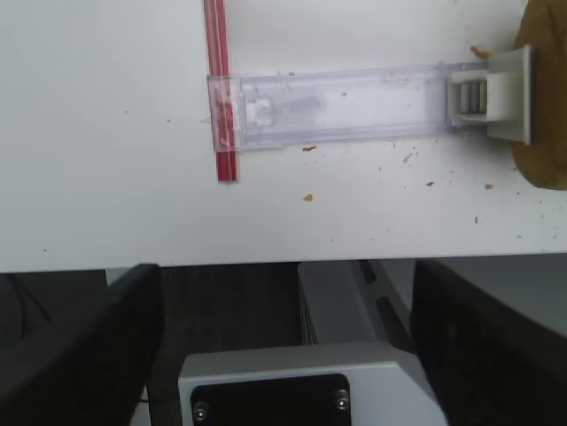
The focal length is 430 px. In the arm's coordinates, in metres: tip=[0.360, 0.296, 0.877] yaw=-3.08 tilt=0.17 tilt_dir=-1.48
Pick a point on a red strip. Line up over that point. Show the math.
Red strip: at (215, 18)
Spot straight below the gripper: (285, 200)
Offset right in the picture ~ -0.034 m
Offset up in the picture ~ 0.094 m
Picture right, in the arm's axes = (cos(yaw), sin(yaw)) = (cos(-3.08), sin(-3.08)) = (-0.998, -0.062)
Picture up, in the arm's axes = (-sin(yaw), cos(yaw)) = (0.062, -0.998)
Move = offset right * picture right + offset up * picture up = -0.034 * (-0.998, -0.062) + 0.094 * (0.062, -0.998) = (0.040, -0.092) m
Target = tip + move = (0.360, 0.296) + (0.040, -0.092) = (0.400, 0.204) m
Distance to move = sqrt(0.040**2 + (-0.092)**2) = 0.100 m
Lined up to begin with (within 0.02 m)? 0.100 >= 0.02, so no
